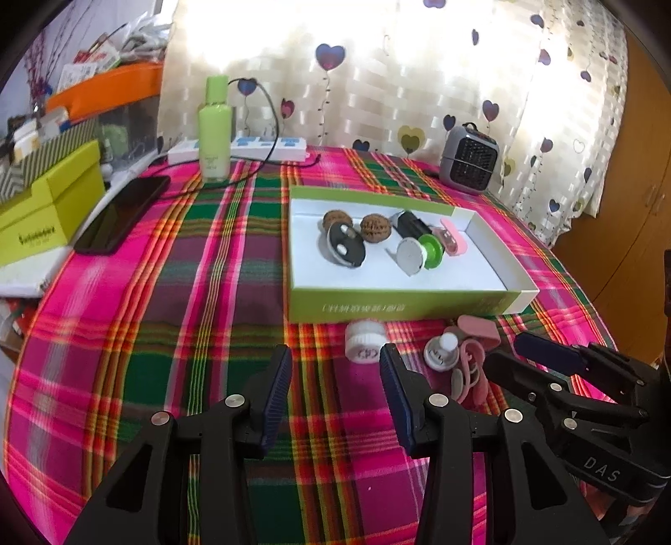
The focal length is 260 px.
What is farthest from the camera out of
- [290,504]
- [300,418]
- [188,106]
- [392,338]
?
[188,106]

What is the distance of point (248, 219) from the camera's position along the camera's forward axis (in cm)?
25.4

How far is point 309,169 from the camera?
15.25 inches

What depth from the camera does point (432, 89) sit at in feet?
1.483

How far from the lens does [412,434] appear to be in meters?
0.066

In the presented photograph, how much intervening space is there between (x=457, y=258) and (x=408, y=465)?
22.4 cm

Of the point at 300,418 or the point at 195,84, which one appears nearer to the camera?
the point at 300,418

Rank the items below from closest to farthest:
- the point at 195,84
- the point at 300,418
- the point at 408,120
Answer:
the point at 300,418 → the point at 195,84 → the point at 408,120

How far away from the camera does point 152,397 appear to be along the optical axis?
4.65 inches

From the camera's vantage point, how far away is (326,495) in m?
0.102

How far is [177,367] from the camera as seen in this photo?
13.7 centimetres

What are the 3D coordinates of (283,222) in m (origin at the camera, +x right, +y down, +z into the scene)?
(-0.054, -0.065, 0.261)

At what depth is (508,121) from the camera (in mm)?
465

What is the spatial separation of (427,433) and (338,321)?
11.9 centimetres

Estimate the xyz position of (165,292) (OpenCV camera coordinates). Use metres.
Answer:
(-0.135, 0.006, 0.174)

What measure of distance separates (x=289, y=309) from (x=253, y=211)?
15.4 centimetres

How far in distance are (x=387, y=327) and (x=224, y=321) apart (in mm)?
118

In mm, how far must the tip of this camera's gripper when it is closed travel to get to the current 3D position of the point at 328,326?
50

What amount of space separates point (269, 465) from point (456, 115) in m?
0.733

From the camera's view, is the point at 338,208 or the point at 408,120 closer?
the point at 338,208

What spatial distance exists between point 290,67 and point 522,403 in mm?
645

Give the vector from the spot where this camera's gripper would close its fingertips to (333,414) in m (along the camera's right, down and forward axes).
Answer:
(-0.001, 0.041, 0.007)

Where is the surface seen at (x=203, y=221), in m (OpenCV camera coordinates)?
(-0.140, -0.067, 0.244)

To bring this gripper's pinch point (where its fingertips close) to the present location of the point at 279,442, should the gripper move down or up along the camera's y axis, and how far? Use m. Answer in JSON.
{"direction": "down", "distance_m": 0.051}

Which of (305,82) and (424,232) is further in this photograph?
(305,82)

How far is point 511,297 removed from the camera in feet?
0.642

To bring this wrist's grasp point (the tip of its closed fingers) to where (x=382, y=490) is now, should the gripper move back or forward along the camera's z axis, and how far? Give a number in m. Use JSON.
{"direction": "back", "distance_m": 0.024}
